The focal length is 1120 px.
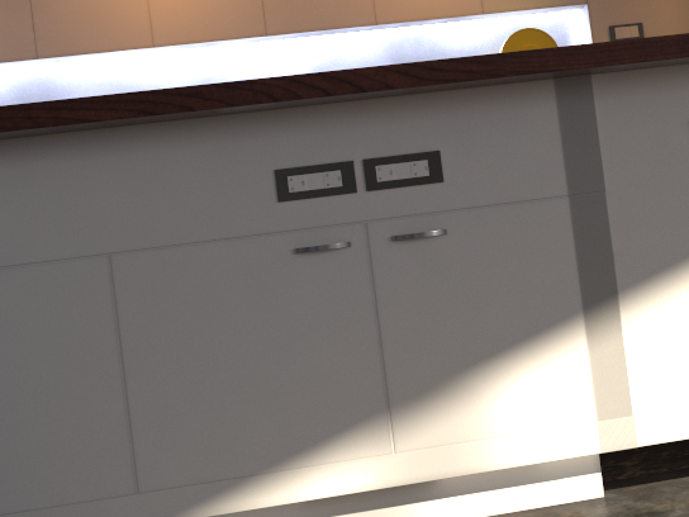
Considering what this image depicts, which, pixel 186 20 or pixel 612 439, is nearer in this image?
pixel 612 439

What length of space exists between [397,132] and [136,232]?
1.85 ft

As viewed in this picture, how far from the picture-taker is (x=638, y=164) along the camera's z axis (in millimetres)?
2350

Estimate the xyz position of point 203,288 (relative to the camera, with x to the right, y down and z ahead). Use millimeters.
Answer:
(-283, 59, 2336)

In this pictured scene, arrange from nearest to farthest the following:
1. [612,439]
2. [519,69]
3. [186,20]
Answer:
[519,69]
[612,439]
[186,20]

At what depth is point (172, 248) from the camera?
7.65ft

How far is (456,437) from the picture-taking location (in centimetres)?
235

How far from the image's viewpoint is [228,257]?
2.33m

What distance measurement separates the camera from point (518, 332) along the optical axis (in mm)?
2351

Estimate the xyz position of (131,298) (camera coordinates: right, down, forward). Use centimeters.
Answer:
(-42, 8, 233)

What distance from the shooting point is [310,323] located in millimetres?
2341

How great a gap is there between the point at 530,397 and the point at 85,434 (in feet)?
2.96

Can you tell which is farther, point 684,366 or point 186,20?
point 186,20

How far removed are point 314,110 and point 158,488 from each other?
0.82 m

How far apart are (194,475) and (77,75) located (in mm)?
3242

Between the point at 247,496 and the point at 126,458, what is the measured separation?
10.0 inches

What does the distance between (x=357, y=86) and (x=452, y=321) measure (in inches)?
20.8

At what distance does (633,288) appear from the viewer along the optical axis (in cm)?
236

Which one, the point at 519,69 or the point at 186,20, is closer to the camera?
the point at 519,69

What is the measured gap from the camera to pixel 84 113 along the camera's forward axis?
2.21 meters

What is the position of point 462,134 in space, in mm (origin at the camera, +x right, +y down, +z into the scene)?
(248, -259, 2340)

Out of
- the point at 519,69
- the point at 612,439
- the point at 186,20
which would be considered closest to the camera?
the point at 519,69

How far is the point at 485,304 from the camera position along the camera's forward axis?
2.35 m
